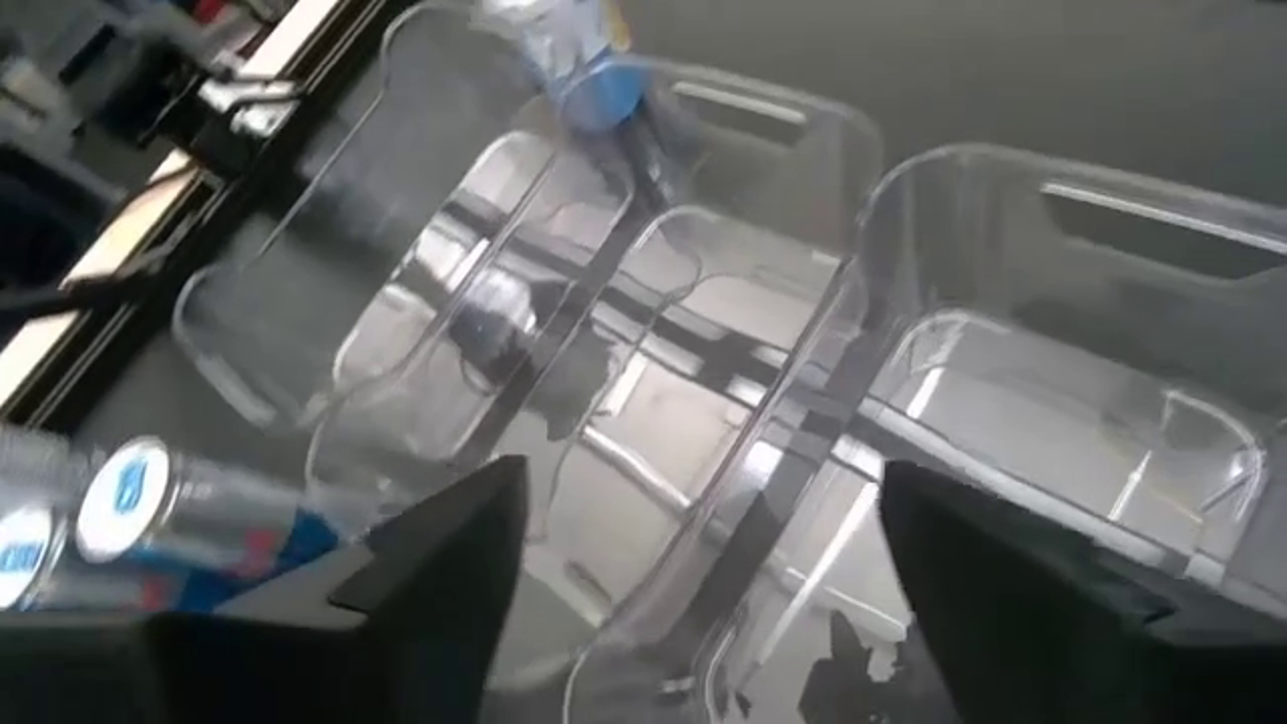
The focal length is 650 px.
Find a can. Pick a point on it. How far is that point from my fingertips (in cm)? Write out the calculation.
Where the fingertips would meet: pixel (706, 476), depth ≈ 10.9 cm
Can: pixel (190, 513), depth ≈ 29.4 cm
Ahead = object depth - fingertip depth = 29.4 - 10.9 = 18.5 cm
Right of the fingertips ≈ -21.7 cm
Down from the fingertips ≈ 4.9 cm
Total distance = sqrt(ahead^2 + right^2 + down^2) = sqrt(18.5^2 + (-21.7)^2 + 4.9^2) = 28.9 cm
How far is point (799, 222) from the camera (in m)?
0.354
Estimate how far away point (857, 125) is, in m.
0.258
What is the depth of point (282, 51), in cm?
67.5
